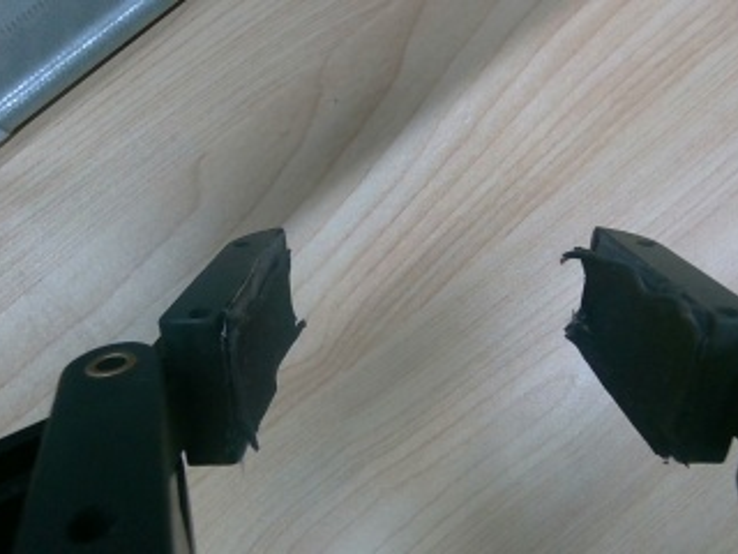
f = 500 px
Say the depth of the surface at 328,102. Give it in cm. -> Roughly 17.0 cm from the viewpoint.
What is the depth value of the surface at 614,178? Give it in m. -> Somewhere near 0.160 m.
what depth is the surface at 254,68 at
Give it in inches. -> Around 6.8 in.
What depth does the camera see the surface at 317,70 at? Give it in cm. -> It's about 17.1 cm away.
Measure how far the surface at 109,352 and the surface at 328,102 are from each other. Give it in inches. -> Roughly 4.6 in in a straight line.
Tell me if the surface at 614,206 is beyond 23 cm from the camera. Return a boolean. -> False
